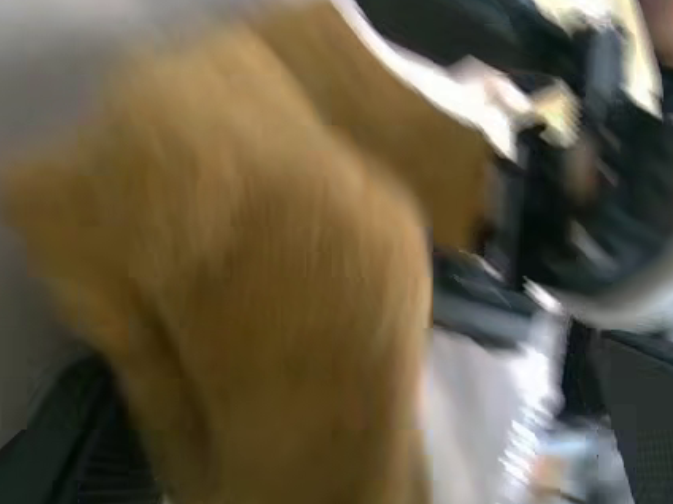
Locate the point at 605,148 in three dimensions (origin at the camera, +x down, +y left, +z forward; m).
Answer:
(-0.027, -0.069, 0.165)

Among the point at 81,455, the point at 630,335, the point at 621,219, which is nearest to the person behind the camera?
the point at 81,455

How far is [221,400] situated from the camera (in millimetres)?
72

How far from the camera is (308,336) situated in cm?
7.1

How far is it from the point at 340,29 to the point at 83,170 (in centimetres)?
8.9

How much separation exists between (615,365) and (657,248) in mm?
82

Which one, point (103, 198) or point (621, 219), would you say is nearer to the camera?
point (103, 198)

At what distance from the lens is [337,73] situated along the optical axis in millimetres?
149

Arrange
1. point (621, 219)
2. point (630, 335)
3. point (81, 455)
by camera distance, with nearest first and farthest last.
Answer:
point (81, 455) < point (630, 335) < point (621, 219)

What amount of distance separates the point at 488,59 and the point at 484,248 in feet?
0.192

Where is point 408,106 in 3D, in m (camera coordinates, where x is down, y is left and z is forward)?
(-0.036, -0.018, 0.160)

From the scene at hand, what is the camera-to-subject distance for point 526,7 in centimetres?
18.5

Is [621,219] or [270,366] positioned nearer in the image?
[270,366]

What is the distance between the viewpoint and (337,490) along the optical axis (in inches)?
2.87

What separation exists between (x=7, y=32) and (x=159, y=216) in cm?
6.1

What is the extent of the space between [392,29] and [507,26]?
0.032 meters

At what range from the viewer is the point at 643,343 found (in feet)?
0.285

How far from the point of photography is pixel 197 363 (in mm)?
71

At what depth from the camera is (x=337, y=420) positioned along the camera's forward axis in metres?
0.072

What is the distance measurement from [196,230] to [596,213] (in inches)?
4.75

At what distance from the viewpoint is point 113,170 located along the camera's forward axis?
0.244 feet

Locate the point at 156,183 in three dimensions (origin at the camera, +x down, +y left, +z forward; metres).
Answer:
(-0.008, 0.020, 0.072)

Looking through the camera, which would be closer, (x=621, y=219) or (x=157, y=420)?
(x=157, y=420)
